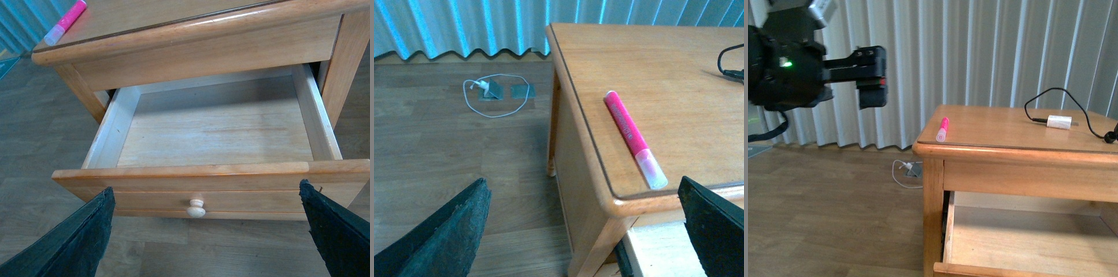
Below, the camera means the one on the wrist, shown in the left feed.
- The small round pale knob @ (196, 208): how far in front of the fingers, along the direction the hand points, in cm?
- Still 13.8 cm.
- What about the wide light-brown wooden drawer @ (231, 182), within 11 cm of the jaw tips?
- No
